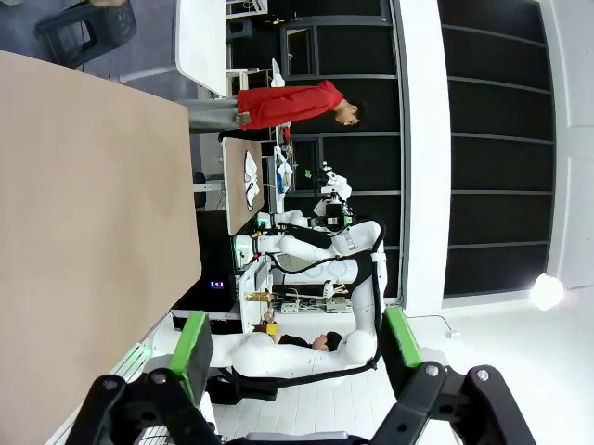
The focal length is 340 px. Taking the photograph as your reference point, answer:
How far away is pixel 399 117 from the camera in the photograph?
13.679ft

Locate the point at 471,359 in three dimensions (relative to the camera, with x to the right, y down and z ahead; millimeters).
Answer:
(1979, 1477, 3239)

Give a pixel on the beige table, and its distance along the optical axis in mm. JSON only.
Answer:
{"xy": [83, 233], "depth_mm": 541}

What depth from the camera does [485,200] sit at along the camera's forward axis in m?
4.21

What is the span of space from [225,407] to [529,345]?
3.50 m

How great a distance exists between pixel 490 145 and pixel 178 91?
3965 millimetres

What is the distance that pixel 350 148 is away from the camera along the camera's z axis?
436.5 centimetres

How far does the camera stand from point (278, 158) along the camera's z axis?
360.6 cm

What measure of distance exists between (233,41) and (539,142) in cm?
458.8

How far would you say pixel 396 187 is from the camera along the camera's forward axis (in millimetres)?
4431

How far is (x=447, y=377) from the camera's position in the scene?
3.57 inches

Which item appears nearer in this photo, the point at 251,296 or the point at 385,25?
the point at 251,296

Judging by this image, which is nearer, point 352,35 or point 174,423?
point 174,423

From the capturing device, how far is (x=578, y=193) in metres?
3.44

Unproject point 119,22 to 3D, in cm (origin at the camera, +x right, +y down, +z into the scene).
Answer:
(-81.9, -95.7, 120.7)

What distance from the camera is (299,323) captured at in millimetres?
4220

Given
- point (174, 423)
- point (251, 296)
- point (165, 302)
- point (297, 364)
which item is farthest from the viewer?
point (251, 296)

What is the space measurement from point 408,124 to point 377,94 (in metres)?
0.59
